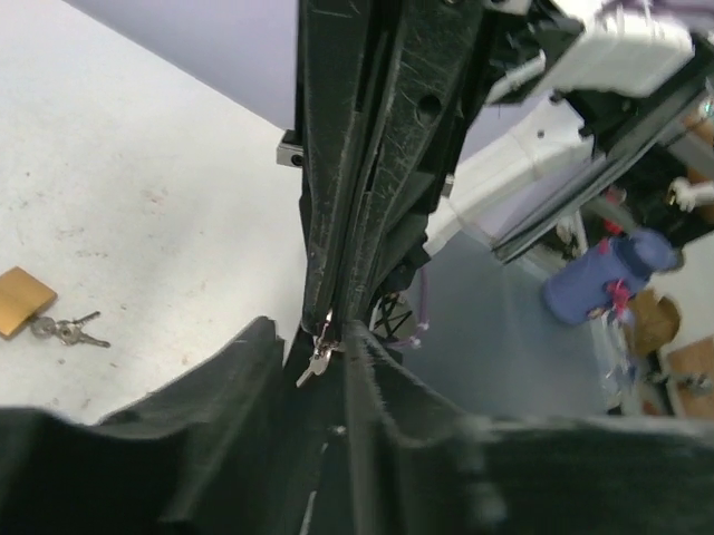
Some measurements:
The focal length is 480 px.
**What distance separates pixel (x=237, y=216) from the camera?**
60.9 cm

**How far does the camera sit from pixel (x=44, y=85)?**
56.8 cm

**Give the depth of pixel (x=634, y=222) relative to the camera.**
133.1 cm

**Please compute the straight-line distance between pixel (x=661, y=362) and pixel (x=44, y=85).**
287.0 cm

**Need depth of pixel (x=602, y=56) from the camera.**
34.3 cm

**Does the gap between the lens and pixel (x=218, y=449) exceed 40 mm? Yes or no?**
yes

